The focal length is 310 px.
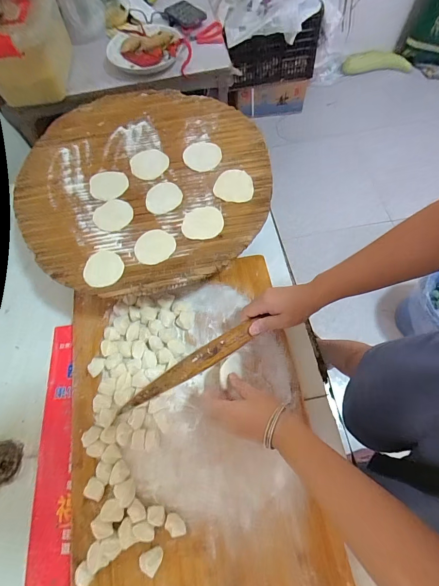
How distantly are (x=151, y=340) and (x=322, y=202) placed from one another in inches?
53.32

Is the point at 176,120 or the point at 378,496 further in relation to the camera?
the point at 176,120

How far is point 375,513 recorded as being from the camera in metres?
0.28

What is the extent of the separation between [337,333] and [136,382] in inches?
43.60

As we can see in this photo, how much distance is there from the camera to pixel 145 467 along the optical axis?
0.45 metres

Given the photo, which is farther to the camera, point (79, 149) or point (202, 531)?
point (79, 149)

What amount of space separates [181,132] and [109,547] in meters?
0.69

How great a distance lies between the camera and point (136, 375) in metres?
0.50

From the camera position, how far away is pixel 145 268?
18.89 inches

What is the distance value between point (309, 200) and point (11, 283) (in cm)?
137.8

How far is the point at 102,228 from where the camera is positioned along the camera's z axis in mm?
518

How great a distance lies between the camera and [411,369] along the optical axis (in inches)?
18.65

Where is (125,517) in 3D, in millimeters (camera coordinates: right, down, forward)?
(-131, 312, 425)

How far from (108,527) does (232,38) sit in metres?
1.87

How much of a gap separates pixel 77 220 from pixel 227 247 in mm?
266

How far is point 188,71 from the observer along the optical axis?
0.82 m

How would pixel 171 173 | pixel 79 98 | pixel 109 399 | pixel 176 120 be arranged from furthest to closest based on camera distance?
pixel 79 98, pixel 176 120, pixel 171 173, pixel 109 399

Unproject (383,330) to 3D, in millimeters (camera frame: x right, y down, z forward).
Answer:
(703, 161, 1311)

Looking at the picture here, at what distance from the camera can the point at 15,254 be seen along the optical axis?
0.63 metres

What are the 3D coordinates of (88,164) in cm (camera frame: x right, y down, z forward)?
(-25.1, -24.6, 58.7)

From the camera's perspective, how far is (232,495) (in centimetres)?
44.0

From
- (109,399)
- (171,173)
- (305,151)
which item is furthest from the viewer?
(305,151)

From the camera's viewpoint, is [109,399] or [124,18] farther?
[124,18]
